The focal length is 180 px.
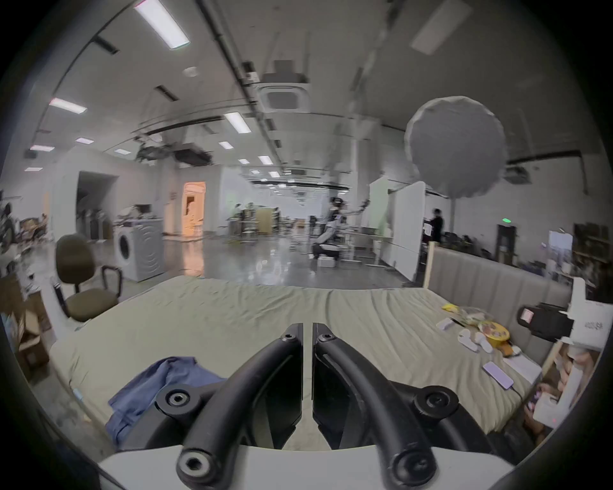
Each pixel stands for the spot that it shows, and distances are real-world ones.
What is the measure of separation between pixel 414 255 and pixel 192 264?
3757 mm

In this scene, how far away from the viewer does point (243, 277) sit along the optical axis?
8.269 ft

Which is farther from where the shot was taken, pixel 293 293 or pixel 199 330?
pixel 293 293

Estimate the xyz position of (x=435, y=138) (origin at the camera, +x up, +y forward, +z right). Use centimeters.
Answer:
(75.6, 92.2, 90.7)

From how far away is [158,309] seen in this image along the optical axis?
60.4cm

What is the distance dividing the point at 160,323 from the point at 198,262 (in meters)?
2.596

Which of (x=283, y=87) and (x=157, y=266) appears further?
(x=283, y=87)

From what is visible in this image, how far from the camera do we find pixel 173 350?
42.2cm

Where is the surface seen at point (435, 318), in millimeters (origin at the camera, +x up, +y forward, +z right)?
(-429, 844, 763)

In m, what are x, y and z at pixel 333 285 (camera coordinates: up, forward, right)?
(-0.606, 2.700, 0.400)

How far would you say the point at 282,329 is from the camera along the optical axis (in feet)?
2.268

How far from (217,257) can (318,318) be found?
117.88 inches

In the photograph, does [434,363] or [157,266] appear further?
[157,266]

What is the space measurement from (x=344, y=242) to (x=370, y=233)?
3.141 feet

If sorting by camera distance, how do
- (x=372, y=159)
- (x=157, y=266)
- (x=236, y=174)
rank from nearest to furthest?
(x=157, y=266), (x=372, y=159), (x=236, y=174)

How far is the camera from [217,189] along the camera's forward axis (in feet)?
20.105

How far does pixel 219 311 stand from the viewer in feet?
2.390

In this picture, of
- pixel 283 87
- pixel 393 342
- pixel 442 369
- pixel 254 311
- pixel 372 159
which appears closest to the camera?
pixel 442 369

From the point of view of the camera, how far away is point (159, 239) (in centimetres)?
209.5

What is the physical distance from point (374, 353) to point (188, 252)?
3.765m

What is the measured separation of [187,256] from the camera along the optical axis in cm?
296.5

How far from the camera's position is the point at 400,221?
3.474 metres

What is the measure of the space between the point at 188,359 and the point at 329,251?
3849 mm
